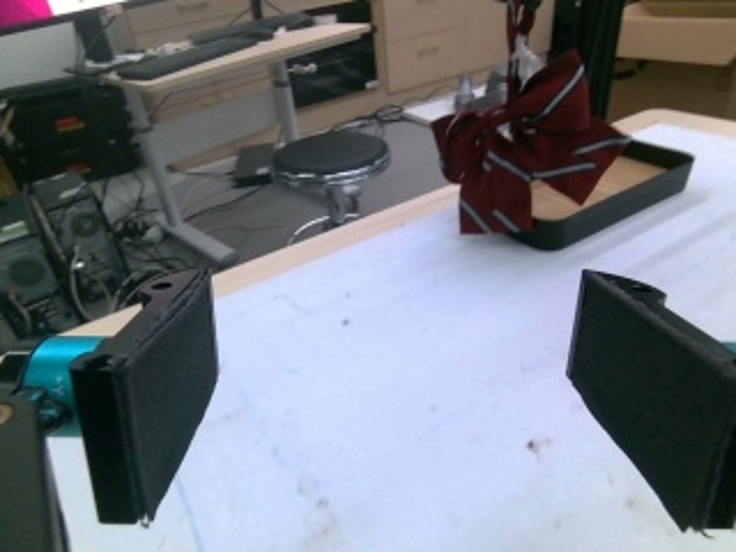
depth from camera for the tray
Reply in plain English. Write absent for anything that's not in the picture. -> Somewhere near 45 cm.
